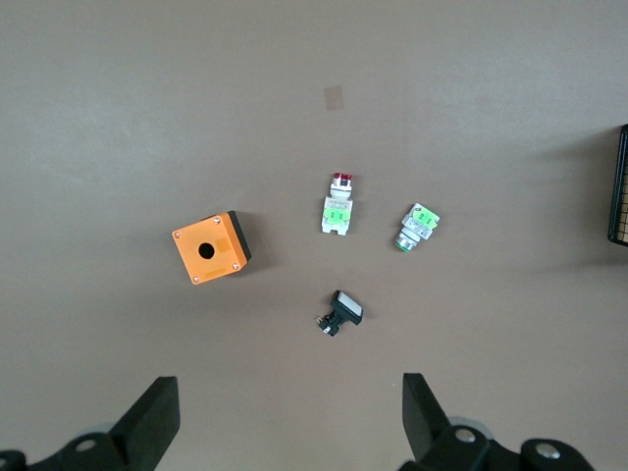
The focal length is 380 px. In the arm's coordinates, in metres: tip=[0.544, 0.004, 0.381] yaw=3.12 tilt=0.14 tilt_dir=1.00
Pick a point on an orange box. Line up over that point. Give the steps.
Orange box: at (212, 245)
Going straight down, the gripper lands at: (328, 229)
Gap right in the picture: about -0.150 m
Gap up in the picture: about -0.012 m
Picture right, in the arm's axes = (cos(yaw), sin(yaw)) = (cos(3.12), sin(3.12)) = (-1.000, 0.022)
Picture up, in the arm's axes = (-sin(yaw), cos(yaw)) = (-0.022, -1.000)
Move = gap right * picture right + gap up * picture up = -0.150 * (-1.000, 0.022) + (-0.012) * (-0.022, -1.000) = (0.150, 0.009) m
New position = tip + move = (0.544, 0.004) + (0.150, 0.009) = (0.694, 0.013) m
Length of the move = sqrt(0.150^2 + 0.009^2) = 0.150 m
Lined up before moving (within 0.02 m)? 0.150 >= 0.02, so no
